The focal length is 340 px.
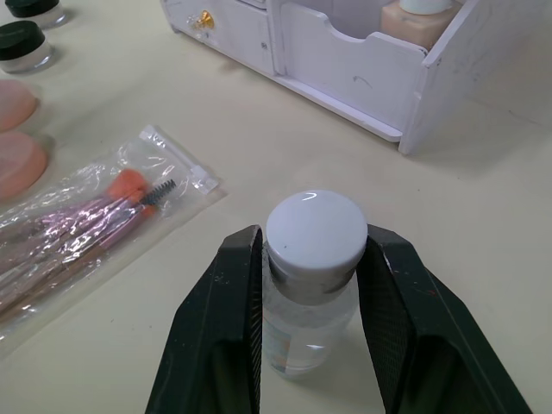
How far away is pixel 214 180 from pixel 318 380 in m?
0.138

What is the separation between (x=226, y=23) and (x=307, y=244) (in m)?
0.257

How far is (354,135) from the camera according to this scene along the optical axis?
245 millimetres

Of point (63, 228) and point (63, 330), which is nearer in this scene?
point (63, 330)

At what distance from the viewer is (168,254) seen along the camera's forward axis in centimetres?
19.7

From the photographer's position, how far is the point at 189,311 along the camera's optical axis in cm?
6.5

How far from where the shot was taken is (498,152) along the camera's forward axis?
0.730 feet

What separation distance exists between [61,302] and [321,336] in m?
0.156

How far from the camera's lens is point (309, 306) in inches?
3.59

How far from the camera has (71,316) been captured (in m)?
0.181

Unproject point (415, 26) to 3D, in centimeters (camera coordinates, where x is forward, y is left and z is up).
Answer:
(18.5, -7.6, 9.6)

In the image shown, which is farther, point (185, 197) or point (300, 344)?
point (185, 197)

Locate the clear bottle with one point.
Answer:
(308, 293)

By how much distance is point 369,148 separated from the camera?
0.237 meters

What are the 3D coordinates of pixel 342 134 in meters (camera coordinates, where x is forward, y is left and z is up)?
(0.248, -0.048, 0.050)

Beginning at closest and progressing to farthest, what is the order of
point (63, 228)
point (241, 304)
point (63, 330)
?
1. point (241, 304)
2. point (63, 330)
3. point (63, 228)

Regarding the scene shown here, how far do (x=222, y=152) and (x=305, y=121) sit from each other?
67 millimetres

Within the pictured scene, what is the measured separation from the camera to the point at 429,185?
0.701ft
